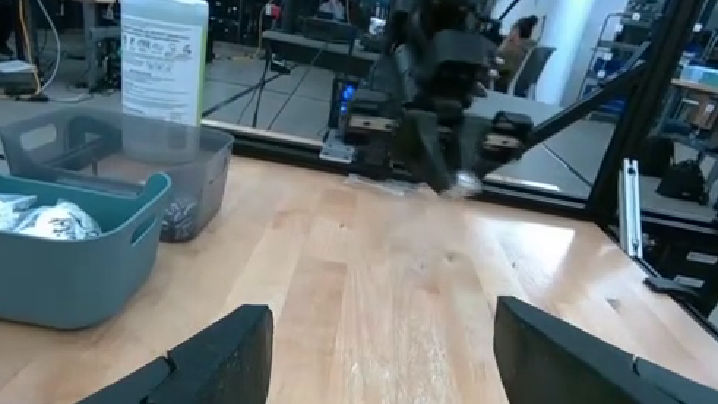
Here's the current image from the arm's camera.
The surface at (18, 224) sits 331 mm from the camera.
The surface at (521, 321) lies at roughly 92 mm from the camera.
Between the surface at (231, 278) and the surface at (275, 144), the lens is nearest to the surface at (231, 278).
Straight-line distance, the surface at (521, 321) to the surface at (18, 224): 367 mm.
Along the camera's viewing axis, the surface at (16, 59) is 3680 mm out.
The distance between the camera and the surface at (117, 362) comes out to 296 mm.
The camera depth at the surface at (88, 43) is 4115 mm.
